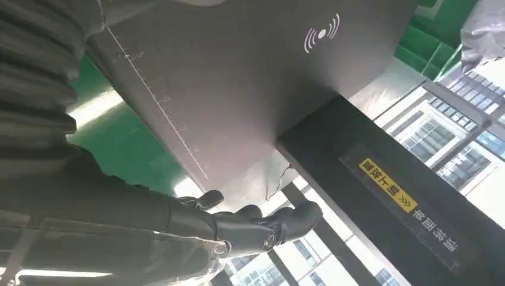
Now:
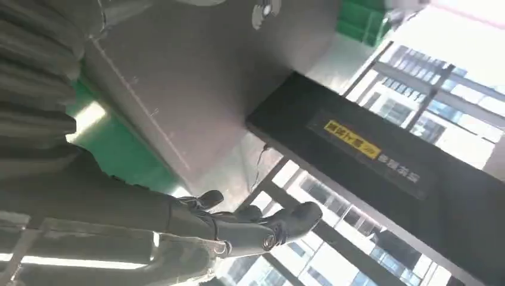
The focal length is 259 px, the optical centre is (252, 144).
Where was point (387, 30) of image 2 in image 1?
[454, 65]
